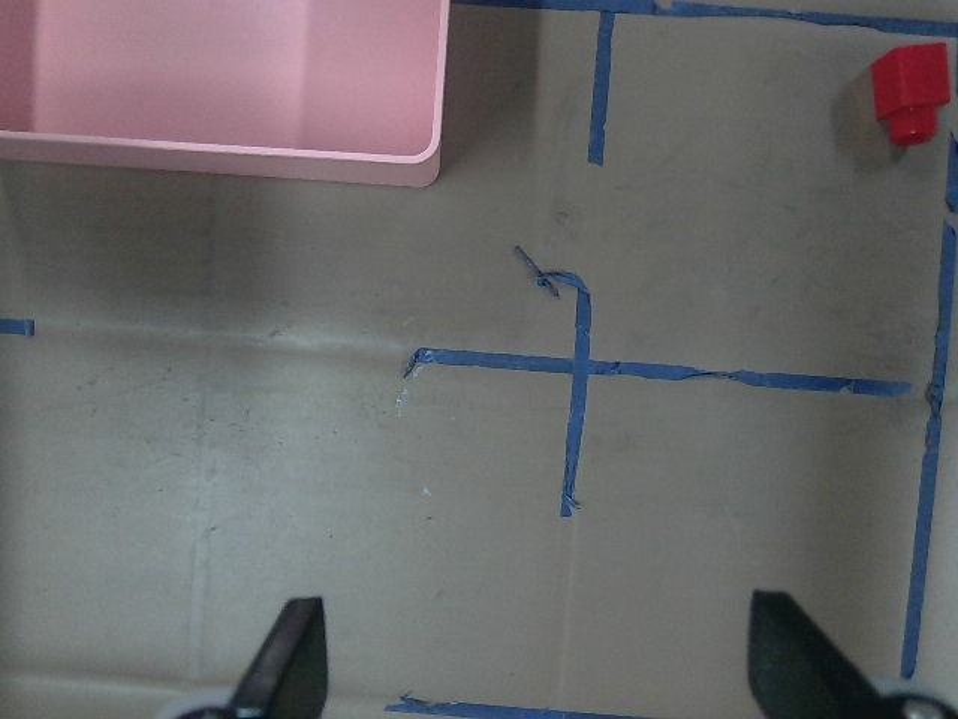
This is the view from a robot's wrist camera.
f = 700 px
Question: Based on the wrist camera, what up or down move of the end effector aligns it with the red block in millimetres? Digits only. Use signs: + is up.
Answer: 193

Question: How far to the left or right of where the gripper is pointing is the red block in millimetres? Digits only. Count right as positive.
Answer: 254

Question: depth from camera for the red block
I need it in millimetres. Digits only.
Answer: 428

